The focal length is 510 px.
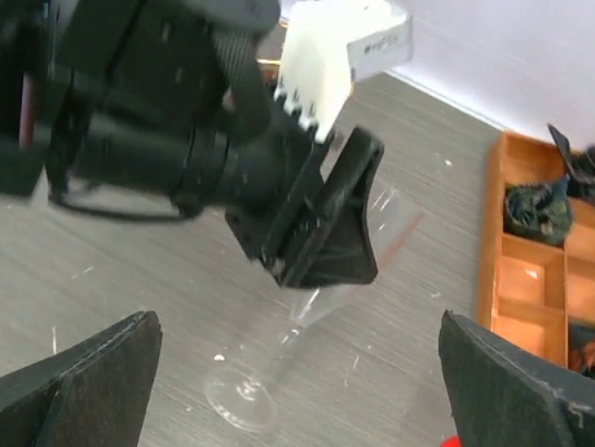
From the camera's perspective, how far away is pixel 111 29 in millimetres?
194

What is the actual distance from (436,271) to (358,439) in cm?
23.3

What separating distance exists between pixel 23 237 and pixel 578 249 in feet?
2.321

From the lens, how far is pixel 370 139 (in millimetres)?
268

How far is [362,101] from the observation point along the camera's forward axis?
77.4cm

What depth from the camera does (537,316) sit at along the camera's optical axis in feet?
1.973

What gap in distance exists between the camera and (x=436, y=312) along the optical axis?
0.610 meters

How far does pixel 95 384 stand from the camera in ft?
0.341

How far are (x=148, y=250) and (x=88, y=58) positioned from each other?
1.408ft

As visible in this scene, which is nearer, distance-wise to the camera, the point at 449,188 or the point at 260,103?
the point at 260,103

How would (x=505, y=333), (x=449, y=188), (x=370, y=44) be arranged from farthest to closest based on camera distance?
(x=449, y=188) > (x=505, y=333) > (x=370, y=44)

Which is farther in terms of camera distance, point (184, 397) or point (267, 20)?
point (184, 397)

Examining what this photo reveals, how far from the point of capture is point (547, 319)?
0.593 metres

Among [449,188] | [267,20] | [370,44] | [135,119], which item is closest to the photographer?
[267,20]

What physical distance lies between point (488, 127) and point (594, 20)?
194mm

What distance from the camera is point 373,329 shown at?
1.936 feet

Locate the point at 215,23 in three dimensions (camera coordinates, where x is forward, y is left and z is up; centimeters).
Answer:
(19.0, 3.0, 7.2)

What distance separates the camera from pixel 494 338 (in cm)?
11.7

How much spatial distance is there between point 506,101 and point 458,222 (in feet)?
0.728

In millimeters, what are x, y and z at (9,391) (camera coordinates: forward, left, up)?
(86, 50, -29)

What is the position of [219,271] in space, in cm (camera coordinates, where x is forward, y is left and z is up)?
(60.6, 9.3, -5.8)

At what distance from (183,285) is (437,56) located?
504mm

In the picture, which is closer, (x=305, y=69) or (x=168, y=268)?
(x=305, y=69)
